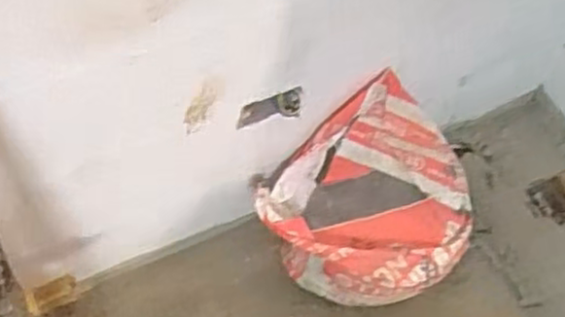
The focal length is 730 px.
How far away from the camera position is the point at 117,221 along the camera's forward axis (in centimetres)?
109.3

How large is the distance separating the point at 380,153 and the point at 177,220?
1.190 ft

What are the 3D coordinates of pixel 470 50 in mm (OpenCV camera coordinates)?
(328, -190, 1282)

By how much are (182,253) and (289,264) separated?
0.642 feet

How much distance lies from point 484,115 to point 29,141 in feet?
3.238

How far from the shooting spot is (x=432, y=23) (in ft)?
3.786

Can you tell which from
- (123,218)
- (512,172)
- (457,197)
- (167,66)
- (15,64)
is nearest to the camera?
(15,64)

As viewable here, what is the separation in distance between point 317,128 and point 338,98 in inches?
2.59

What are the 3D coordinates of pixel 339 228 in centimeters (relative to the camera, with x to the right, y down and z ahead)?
(9.1, 11.2, 117.0)

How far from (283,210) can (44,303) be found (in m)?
0.406

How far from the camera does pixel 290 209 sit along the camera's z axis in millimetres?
1194

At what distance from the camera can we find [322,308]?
1.317m

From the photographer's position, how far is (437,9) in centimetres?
114.4

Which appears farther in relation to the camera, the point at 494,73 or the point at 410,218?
the point at 494,73

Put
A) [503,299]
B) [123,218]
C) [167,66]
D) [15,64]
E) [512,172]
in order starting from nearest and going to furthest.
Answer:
[15,64]
[167,66]
[123,218]
[503,299]
[512,172]

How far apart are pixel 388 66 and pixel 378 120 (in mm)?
110

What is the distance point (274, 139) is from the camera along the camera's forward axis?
1.158m

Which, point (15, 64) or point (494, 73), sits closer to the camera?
point (15, 64)

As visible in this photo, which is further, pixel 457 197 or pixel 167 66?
pixel 457 197

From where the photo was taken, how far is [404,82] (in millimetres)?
1202

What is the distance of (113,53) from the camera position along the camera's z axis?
802 millimetres

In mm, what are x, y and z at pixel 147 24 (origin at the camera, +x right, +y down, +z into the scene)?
(-148, -147, 786)

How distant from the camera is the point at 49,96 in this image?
82.5cm
